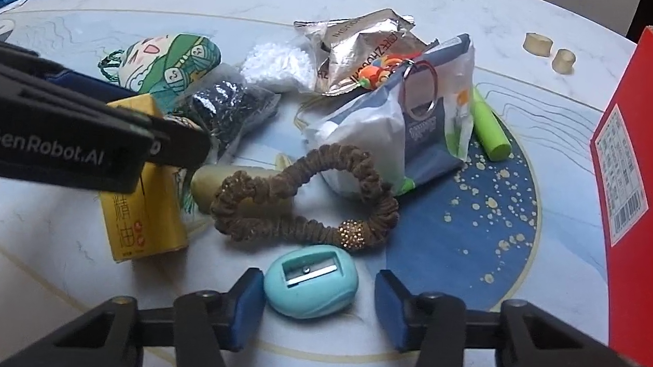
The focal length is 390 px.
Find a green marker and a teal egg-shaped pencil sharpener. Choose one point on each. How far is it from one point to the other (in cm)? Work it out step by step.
Green marker: pixel (488, 130), depth ~ 23.0 cm
Teal egg-shaped pencil sharpener: pixel (309, 288), depth ~ 15.2 cm
Offset across the image ~ 13.6 cm
Depth offset = 23.0 - 15.2 = 7.8 cm
Straight-line distance = sqrt(offset across the image**2 + depth offset**2) = sqrt(13.6**2 + 7.8**2) = 15.7 cm
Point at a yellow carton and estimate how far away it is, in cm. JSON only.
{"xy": [143, 213], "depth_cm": 15.4}
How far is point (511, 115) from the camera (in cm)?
26.5
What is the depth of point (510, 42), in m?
0.35
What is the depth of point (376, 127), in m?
0.17
